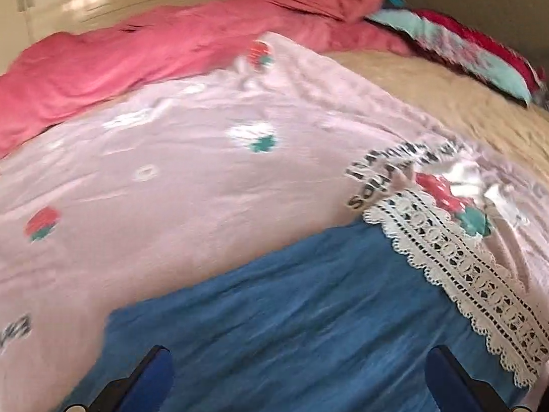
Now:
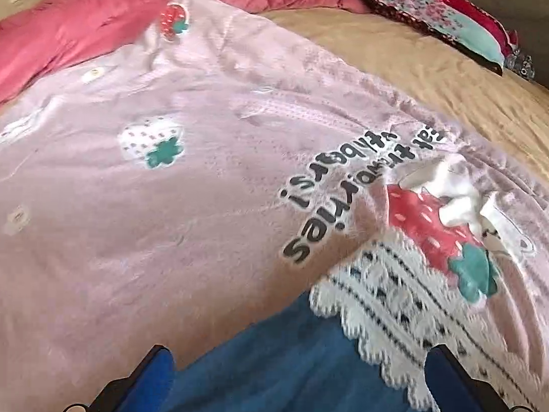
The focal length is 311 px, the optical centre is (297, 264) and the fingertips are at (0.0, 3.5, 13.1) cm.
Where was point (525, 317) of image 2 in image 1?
[513, 252]
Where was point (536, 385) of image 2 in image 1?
[522, 287]
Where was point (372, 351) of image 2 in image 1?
[401, 248]
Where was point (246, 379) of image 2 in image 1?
[325, 253]
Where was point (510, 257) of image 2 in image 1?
[505, 220]
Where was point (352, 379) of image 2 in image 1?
[389, 260]
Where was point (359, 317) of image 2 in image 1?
[393, 228]
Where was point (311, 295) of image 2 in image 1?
[364, 214]
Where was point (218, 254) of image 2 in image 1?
[303, 200]
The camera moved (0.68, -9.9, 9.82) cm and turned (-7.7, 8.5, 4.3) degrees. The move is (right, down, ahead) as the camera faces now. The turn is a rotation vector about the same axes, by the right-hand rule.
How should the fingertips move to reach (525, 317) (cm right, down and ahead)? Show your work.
Match in image 1: (513, 252)
Lens distortion: too large to triangulate
Estimated depth ≈ 17.7 cm
Right of the camera ≈ 16.3 cm
Down from the camera ≈ 3.8 cm
Offset = (right, down, depth) − fingertips = (16.3, 3.8, 17.7) − (0.0, 3.5, 13.1) = (16.3, 0.3, 4.6) cm
Between the fingers? no
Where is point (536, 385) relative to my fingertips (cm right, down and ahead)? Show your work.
Match in image 1: (522, 287)
Lens distortion: too large to triangulate
Estimated depth ≈ 14.2 cm
Right of the camera ≈ 15.0 cm
Down from the camera ≈ 7.6 cm
Offset = (right, down, depth) − fingertips = (15.0, 7.6, 14.2) − (0.0, 3.5, 13.1) = (15.0, 4.1, 1.1) cm
Between the fingers? no
